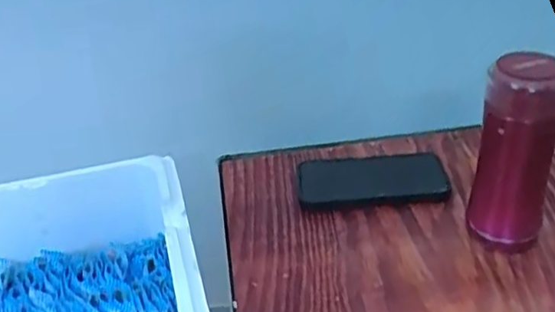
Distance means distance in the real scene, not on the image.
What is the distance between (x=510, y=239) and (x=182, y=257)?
0.322 metres

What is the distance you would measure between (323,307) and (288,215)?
13.0 centimetres

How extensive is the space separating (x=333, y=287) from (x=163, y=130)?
1.019ft

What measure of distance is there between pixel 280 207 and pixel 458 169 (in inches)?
8.17

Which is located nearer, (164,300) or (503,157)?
(503,157)

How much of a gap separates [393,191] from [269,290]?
197 millimetres

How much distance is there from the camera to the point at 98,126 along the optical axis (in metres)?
0.657

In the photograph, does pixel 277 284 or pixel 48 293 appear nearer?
pixel 277 284

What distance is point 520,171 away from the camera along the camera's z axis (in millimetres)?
528

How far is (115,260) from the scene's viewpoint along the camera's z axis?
751 mm

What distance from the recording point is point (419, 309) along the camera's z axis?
53.7 cm

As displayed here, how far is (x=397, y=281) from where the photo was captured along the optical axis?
0.562 metres

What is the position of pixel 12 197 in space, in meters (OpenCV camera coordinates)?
(-0.317, 0.050, 0.728)

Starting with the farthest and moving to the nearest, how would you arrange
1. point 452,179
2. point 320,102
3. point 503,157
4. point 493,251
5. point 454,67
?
point 454,67, point 320,102, point 452,179, point 493,251, point 503,157

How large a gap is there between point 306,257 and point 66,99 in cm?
27.6

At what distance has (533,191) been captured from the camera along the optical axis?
21.43 inches

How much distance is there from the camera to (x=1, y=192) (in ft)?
2.360

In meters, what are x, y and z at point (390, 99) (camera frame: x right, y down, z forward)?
(0.187, -0.094, 0.995)

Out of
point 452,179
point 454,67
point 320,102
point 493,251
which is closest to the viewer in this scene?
point 493,251

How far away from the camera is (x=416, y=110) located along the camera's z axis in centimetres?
103.7

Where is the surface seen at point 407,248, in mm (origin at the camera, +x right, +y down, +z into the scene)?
(130, 93, 601)

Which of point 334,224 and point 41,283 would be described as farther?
point 41,283

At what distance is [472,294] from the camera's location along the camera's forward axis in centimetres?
54.3
